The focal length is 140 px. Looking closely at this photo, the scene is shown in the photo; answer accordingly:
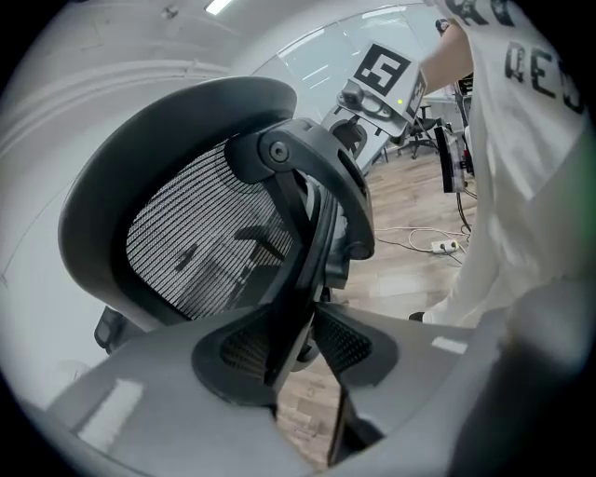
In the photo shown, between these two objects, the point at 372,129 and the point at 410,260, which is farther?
the point at 410,260

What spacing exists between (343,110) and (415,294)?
3.457 ft

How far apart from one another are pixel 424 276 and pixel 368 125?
1.053 m

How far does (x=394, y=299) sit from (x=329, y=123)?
1049 mm

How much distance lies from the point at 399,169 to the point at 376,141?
7.119 feet

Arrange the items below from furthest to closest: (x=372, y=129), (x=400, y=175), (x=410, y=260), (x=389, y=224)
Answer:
(x=400, y=175), (x=389, y=224), (x=410, y=260), (x=372, y=129)

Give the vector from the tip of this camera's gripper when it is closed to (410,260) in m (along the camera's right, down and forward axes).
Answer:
(0.837, 0.130, 0.753)

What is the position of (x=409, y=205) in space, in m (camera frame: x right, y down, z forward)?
(1.137, -0.304, 1.169)

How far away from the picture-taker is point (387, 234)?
3.681ft

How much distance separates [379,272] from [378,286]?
11.4 cm

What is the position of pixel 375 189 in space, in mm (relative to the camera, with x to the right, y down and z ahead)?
(1025, -593, 1614)

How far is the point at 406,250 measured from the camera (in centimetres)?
92.8

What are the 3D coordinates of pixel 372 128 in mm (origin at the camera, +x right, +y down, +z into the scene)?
(104, -146, 149)

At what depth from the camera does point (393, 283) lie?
848 millimetres

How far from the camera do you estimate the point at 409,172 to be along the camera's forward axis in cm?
146.4

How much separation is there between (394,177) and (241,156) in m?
2.107

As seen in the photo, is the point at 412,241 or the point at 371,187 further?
the point at 371,187

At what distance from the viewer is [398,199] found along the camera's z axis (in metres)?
1.300

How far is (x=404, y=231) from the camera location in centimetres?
103.5

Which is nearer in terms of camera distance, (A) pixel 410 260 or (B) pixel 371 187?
(A) pixel 410 260

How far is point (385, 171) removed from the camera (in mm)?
1755

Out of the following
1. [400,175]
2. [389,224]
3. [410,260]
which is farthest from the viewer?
[400,175]

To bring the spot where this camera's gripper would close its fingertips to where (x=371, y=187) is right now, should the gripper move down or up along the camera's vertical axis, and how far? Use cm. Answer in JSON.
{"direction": "up", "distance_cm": 69.6}

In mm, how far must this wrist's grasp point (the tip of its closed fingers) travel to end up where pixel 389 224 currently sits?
1379

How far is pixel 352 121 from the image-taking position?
164 millimetres

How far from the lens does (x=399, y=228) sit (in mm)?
1080
